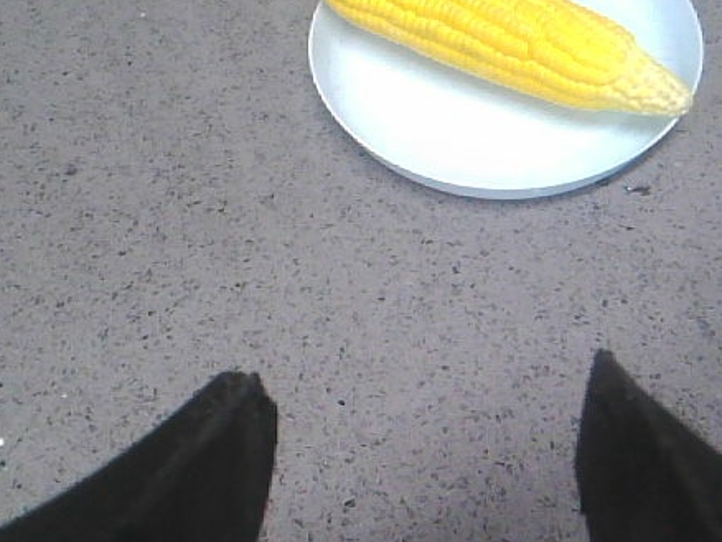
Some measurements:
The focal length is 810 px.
1. What distance separates point (50, 434) from the camera?
Options: 0.18 meters | 0.31 meters | 0.55 meters
0.31 meters
2. How far is point (597, 516) from where the picture was taken?
Options: 0.06 meters | 0.11 meters | 0.03 meters | 0.21 meters
0.11 meters
3. Tell me how far into the scene point (508, 269) sits, measured from the camera.
Options: 0.33 meters | 0.58 meters
0.33 meters
4. How far into the scene is point (676, 147), counting from the camera?
Options: 0.57 meters | 0.35 meters
0.35 meters
5. what is distance of point (467, 68) to the camera
Options: 0.36 meters | 0.70 meters
0.36 meters
6. What's the range from the camera to point (523, 302)?
Options: 0.32 meters | 0.21 meters
0.32 meters
